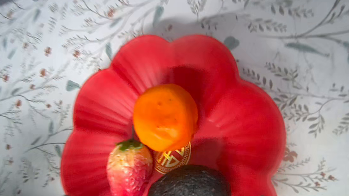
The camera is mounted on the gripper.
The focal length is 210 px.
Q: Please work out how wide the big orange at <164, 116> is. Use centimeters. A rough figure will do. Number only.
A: 7
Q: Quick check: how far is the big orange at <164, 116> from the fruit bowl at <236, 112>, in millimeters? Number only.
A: 78
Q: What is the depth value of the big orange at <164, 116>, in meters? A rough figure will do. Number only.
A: 0.21
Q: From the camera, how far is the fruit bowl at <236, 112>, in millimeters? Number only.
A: 229
